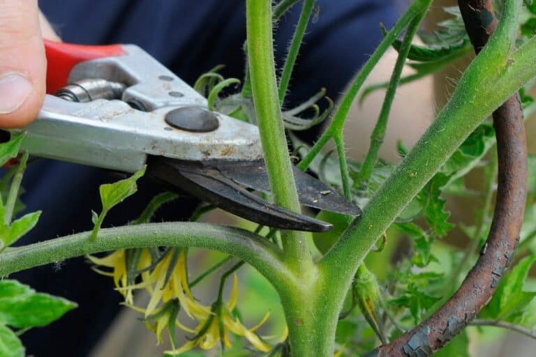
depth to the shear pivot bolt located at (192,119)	36 centimetres
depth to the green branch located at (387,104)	35 centimetres
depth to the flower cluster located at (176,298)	36 centimetres
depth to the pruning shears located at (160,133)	34 centimetres
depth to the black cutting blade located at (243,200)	32 centimetres
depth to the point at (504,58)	29 centimetres
